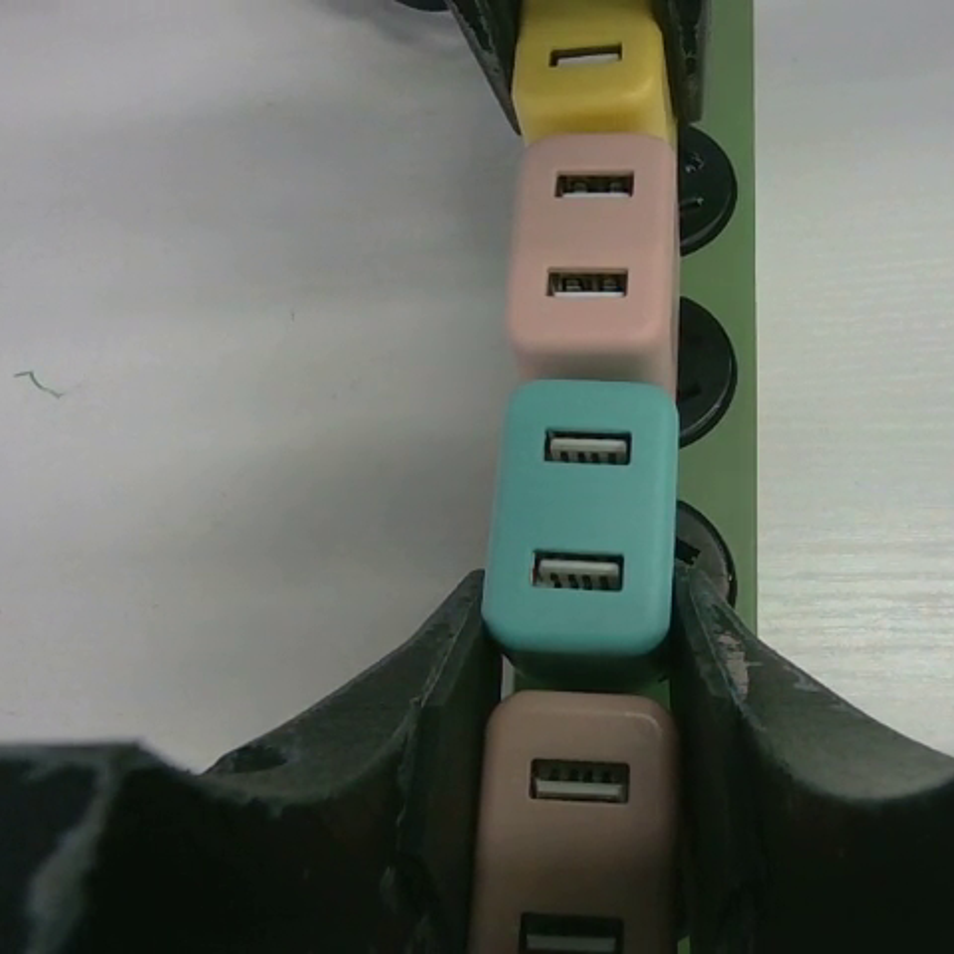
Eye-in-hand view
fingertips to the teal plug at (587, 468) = 3.5 cm
